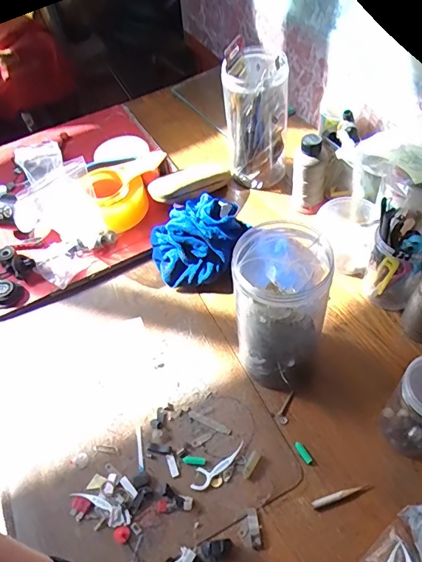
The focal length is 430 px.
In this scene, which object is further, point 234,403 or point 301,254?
point 234,403

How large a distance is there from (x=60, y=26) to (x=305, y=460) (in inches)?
63.88

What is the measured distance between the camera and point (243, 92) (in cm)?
65.9

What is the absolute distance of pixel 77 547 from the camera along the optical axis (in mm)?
451

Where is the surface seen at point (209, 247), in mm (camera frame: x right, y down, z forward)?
(-3, -48, 616)

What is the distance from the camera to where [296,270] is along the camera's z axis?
0.463 metres

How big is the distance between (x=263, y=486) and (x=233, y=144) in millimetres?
529

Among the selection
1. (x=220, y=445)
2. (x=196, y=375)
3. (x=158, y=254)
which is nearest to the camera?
(x=220, y=445)

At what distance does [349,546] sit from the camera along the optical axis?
42.8 centimetres

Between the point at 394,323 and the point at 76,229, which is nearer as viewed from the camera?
the point at 394,323

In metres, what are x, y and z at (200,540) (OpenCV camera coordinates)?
(-0.011, 0.269, 0.448)

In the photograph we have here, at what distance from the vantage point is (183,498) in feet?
1.538

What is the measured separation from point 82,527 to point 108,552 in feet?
0.122

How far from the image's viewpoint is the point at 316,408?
52.2 centimetres

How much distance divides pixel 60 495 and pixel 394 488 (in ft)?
1.176

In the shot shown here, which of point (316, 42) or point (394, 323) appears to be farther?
point (316, 42)

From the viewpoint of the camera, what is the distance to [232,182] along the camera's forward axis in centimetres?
77.3

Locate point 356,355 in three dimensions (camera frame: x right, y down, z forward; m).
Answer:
(0.186, 0.096, 0.553)

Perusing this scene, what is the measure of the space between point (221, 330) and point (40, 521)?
305mm

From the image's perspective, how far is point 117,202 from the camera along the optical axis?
0.692m

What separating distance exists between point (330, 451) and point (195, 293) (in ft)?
0.910

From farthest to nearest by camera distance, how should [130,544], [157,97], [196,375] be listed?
[157,97]
[196,375]
[130,544]

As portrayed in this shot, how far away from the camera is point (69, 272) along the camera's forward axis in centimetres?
66.9
